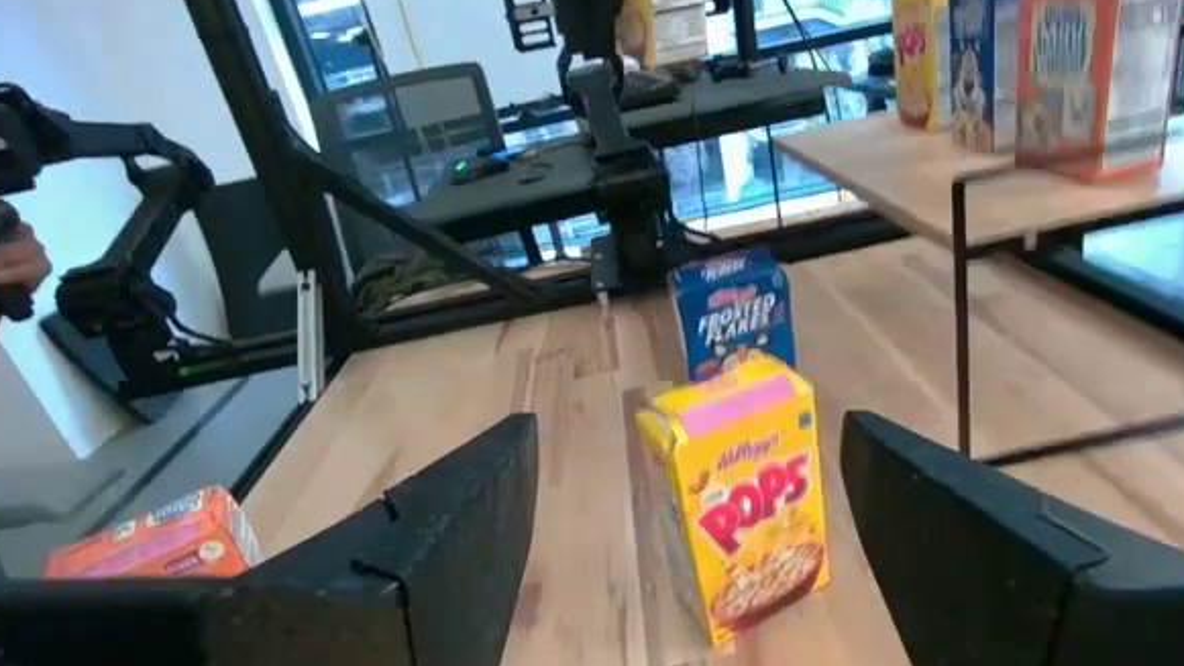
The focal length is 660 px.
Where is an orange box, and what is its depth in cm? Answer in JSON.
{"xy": [1101, 1], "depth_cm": 34.0}
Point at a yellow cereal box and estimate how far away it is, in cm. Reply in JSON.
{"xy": [730, 426], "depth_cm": 28.4}
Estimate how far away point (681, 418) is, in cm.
28.2
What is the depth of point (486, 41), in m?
3.155
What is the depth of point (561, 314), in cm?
76.0
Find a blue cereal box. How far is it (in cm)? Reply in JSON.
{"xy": [730, 292], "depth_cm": 43.1}
